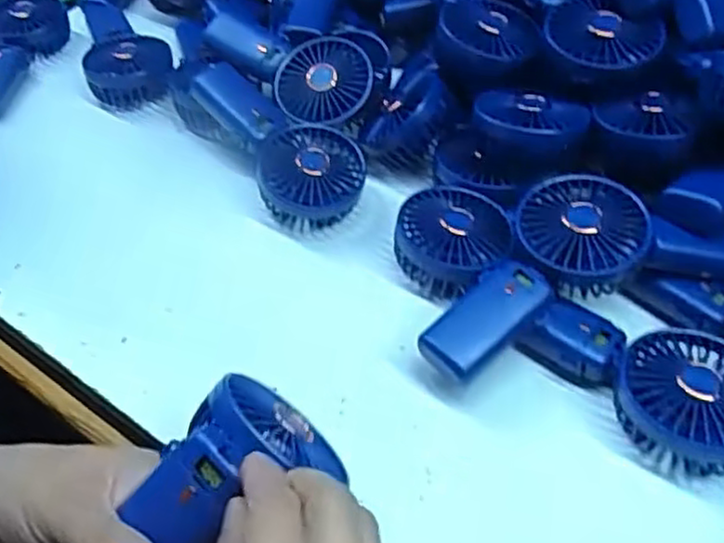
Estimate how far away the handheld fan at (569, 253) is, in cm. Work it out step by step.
Endpoints: (625, 187), (441, 371)
Physical size ~ 17.5 cm
Apparent size = sqrt((625 - 441)**2 + (371 - 187)**2) = 260 px
Focal length ~ 710 px
Depth = focal length * physical size / apparent size = 710 * 17.5 / 260 = 47.8 cm
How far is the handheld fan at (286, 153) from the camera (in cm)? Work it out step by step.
Endpoints: (190, 91), (361, 194)
Physical size ~ 16.9 cm
Apparent size = sqrt((361 - 190)**2 + (194 - 91)**2) = 200 px
Depth = focal length * physical size / apparent size = 710 * 16.9 / 200 = 60.0 cm
